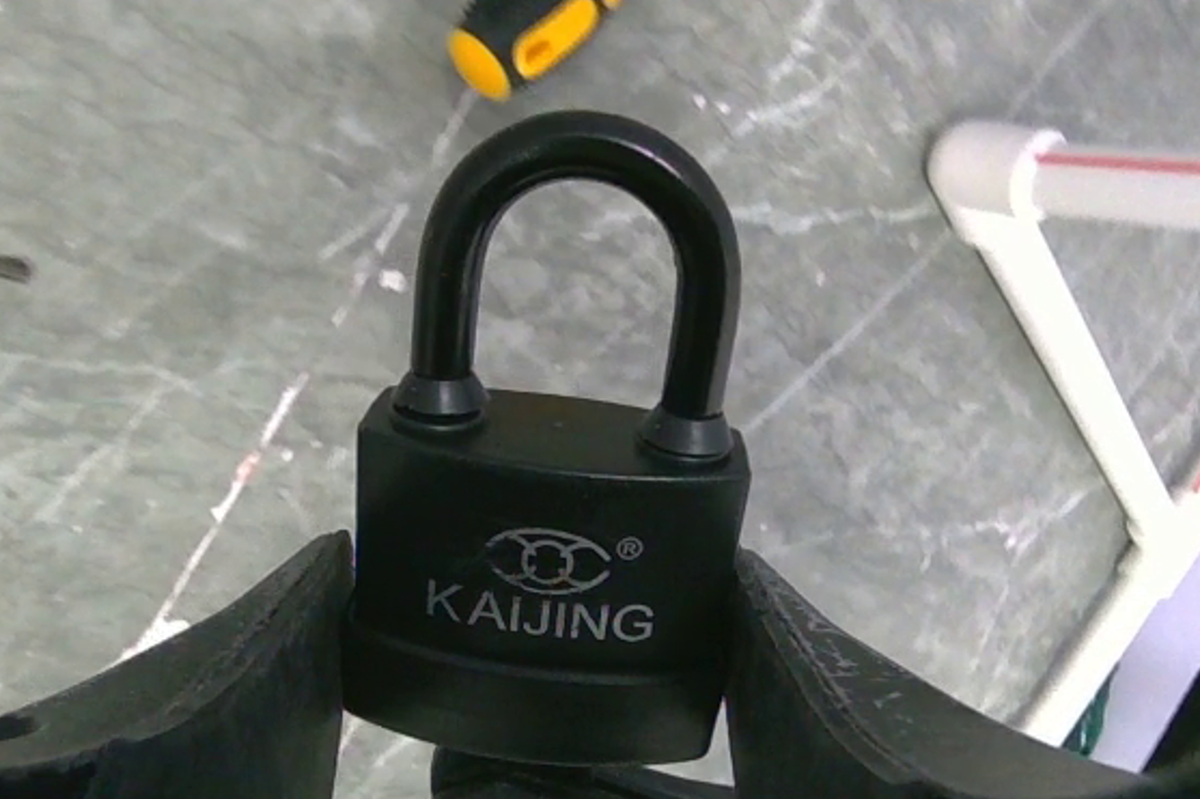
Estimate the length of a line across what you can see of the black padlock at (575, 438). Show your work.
True size ≈ 5.1 cm
Edge pixels: (363, 423), (743, 450)
Size in the image = √((743 − 363)² + (450 − 423)²) = 381 px
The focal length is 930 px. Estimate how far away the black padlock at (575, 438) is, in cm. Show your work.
Depth = focal length × true size / size in the image = 930 × 5.1 / 381 = 12.4 cm
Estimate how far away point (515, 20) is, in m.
0.240
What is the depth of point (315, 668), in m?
0.110
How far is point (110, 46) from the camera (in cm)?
21.8
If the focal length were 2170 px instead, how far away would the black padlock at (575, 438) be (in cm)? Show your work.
Depth = focal length × true size / size in the image = 2170 × 5.1 / 381 = 29.0 cm
